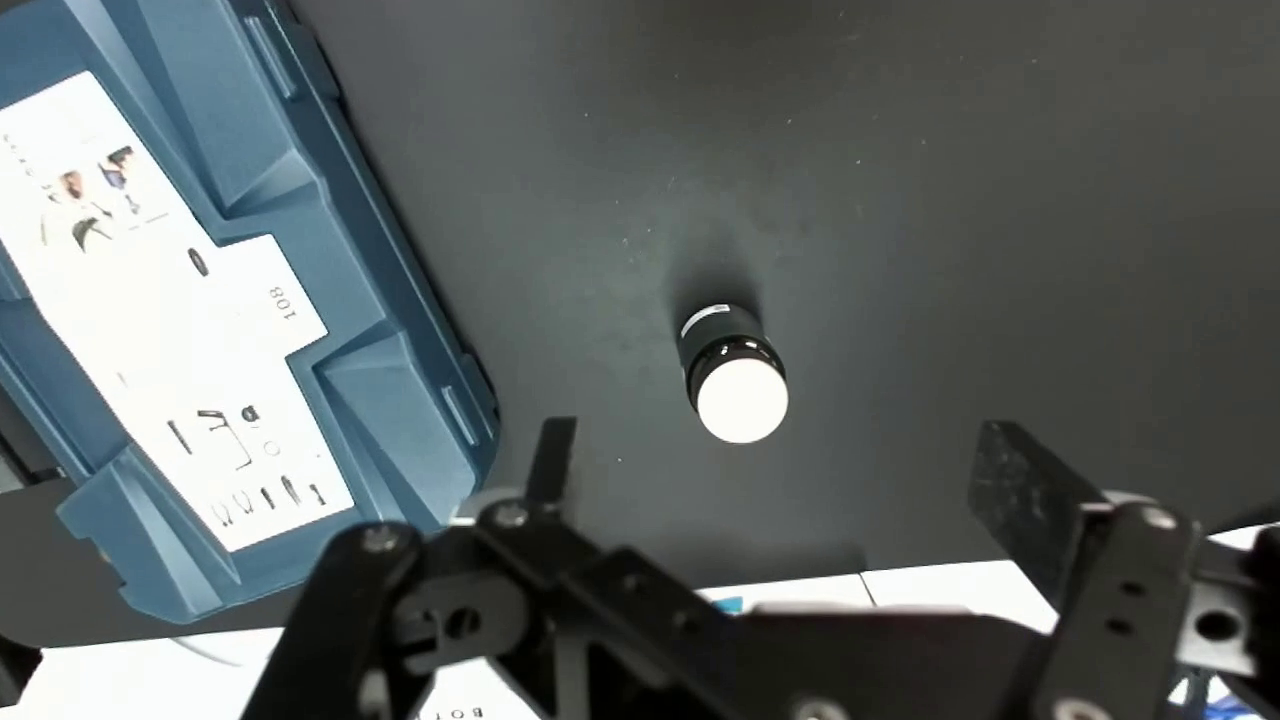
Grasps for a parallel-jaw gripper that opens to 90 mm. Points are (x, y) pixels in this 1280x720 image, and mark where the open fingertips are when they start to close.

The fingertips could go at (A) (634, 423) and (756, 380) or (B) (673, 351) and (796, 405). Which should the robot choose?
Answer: B

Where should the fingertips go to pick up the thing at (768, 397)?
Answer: [[673, 403], [796, 354]]

